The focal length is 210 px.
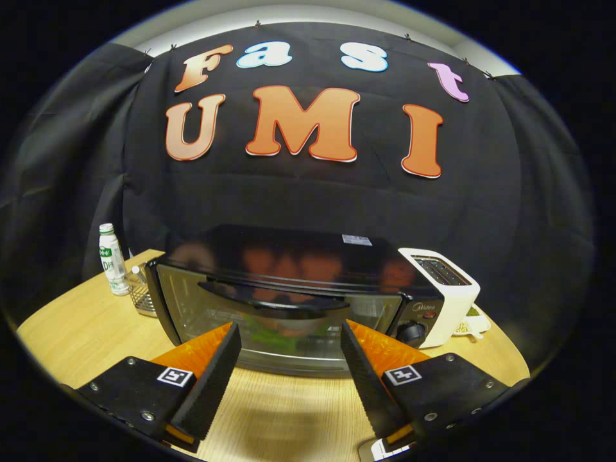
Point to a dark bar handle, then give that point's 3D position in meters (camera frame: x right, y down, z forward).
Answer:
(274, 296), at (-0.027, 0.061, 0.163)

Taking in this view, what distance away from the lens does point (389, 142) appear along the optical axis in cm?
54.3

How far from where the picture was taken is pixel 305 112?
535mm

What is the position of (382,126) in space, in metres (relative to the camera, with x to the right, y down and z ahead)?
(0.228, -0.359, 0.531)

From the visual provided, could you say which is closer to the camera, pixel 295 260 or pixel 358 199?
pixel 295 260

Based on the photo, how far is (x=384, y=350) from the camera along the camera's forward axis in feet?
0.32

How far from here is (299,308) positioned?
154mm

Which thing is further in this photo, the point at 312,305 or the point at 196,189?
the point at 196,189

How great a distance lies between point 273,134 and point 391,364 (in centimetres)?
64.7

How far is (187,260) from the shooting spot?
19.1cm

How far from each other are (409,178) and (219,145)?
59.8cm

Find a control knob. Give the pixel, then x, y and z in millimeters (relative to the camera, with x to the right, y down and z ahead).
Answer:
(410,332), at (106, 113, 169)

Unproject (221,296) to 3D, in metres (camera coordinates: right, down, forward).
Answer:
(-0.072, 0.063, 0.157)

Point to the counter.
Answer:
(85, 326)

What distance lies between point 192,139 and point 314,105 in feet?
1.39

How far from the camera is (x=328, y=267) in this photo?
0.22 metres

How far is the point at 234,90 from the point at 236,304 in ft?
2.42

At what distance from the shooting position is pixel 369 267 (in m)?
0.23

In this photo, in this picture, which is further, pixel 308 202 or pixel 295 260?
pixel 308 202

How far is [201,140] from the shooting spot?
0.58m
